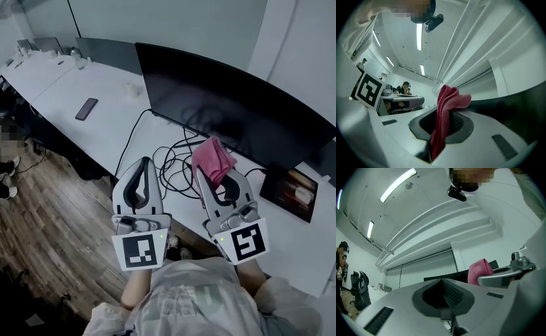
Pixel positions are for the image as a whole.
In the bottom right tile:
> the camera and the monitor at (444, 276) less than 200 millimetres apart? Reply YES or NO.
NO
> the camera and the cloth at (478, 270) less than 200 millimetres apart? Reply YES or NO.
YES
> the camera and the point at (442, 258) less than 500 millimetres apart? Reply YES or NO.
NO
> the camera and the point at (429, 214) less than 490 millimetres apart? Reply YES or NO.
NO
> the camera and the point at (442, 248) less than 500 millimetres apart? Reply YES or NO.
NO
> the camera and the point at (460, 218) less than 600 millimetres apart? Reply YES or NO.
NO
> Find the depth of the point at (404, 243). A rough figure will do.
1041 millimetres
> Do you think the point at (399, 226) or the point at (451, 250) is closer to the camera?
the point at (451, 250)
